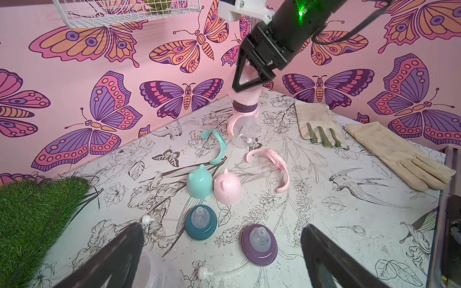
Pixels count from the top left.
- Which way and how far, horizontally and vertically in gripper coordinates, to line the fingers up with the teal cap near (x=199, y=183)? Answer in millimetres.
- 54 mm left and 163 mm down.
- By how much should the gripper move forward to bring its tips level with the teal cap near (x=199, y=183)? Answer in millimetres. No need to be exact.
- Around 231 mm.
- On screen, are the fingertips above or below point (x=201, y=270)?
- Above.
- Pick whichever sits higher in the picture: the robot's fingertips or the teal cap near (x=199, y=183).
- The teal cap near (x=199, y=183).
